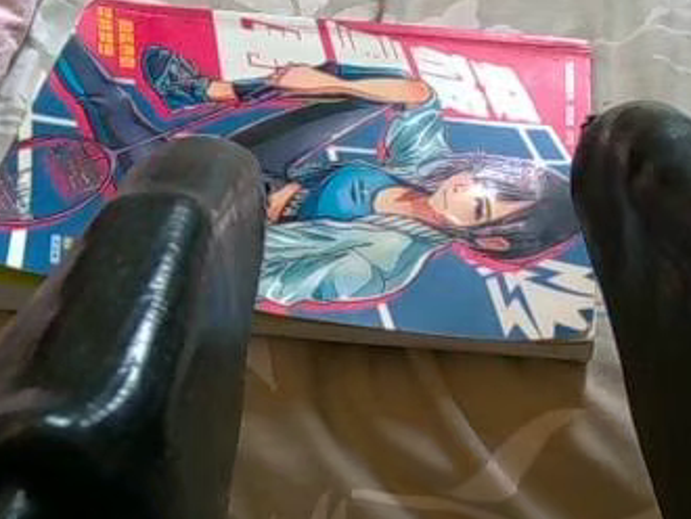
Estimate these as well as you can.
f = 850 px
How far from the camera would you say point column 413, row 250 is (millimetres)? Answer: About 279 mm from the camera.
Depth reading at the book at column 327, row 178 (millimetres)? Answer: That's 301 mm.
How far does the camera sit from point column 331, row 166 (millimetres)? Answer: It's about 304 mm away.
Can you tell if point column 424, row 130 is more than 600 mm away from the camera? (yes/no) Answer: no
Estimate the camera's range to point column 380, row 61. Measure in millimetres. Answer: 341 mm or so.
